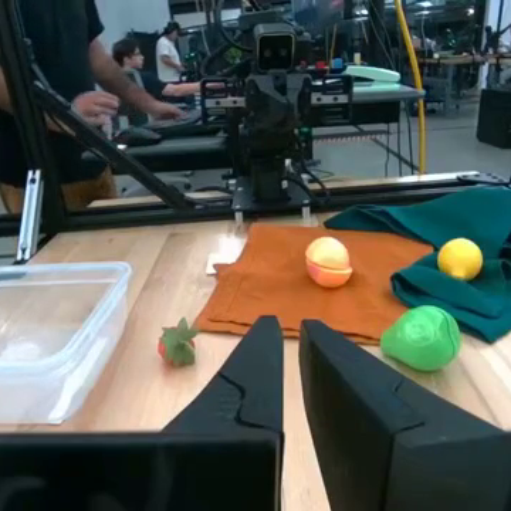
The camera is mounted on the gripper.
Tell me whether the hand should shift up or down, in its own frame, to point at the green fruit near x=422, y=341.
down
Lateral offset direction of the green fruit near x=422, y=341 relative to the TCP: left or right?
right
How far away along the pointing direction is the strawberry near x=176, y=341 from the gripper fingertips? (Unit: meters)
0.249 m
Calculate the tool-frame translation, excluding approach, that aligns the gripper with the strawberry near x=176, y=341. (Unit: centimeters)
left 6.3 cm, then down 14.7 cm
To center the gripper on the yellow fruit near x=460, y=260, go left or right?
right
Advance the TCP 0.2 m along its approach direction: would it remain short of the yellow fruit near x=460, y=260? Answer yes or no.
yes
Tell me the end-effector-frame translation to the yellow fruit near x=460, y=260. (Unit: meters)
right 0.221 m, then down 0.112 m, then forward 0.352 m
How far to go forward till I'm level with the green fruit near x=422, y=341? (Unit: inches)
8.3 in
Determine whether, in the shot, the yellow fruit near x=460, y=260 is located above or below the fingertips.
above
